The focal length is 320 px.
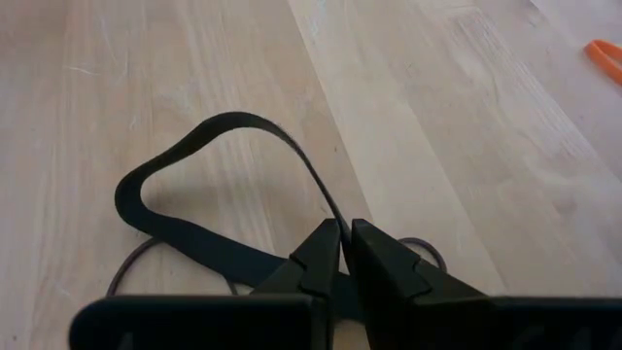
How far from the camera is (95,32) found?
0.190 meters

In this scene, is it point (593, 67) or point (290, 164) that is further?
point (593, 67)

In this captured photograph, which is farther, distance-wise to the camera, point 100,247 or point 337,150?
point 337,150

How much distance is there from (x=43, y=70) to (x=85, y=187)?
3.30 inches

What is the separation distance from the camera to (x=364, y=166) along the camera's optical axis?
0.159m

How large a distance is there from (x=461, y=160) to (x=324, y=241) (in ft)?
0.370

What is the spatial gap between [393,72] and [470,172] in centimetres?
7.6

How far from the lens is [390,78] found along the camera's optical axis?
0.624 ft

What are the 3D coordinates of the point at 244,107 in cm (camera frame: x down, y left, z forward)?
(-3.8, 3.7, 17.1)

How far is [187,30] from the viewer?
197 millimetres

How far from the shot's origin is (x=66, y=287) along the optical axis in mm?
122

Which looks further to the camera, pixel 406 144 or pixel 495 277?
pixel 406 144

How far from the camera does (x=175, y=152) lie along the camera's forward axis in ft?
0.491

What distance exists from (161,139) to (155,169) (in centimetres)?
1.9

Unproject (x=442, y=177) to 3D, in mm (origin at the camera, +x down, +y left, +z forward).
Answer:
(0, -66, 159)

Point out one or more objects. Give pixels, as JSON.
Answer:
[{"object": "wide black band", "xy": [185, 190]}]

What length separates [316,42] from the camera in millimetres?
201

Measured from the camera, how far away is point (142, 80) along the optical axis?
175mm
